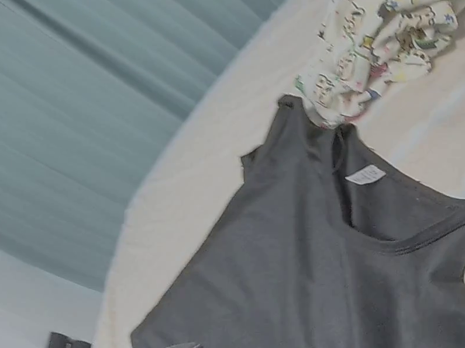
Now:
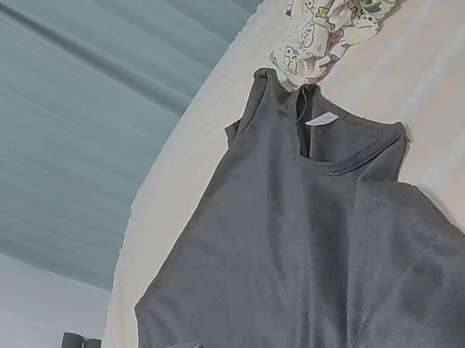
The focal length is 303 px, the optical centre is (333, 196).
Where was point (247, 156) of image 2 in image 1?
[265, 193]
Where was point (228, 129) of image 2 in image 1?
[243, 158]
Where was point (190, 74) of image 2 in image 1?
[195, 77]
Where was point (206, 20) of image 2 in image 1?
[217, 23]
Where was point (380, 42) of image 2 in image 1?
[434, 87]
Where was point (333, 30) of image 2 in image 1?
[376, 63]
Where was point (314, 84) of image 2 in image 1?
[350, 123]
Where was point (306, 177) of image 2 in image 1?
[352, 251]
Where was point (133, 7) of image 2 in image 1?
[142, 4]
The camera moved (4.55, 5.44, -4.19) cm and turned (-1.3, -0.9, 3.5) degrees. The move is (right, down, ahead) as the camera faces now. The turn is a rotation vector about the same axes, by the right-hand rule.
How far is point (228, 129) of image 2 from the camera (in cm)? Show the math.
In image 1: (243, 158)
Lens distortion: too large to triangulate
Estimated depth: about 49.4 cm
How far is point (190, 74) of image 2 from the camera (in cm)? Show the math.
In image 1: (195, 77)
Lens distortion: too large to triangulate
Estimated depth: about 150.1 cm
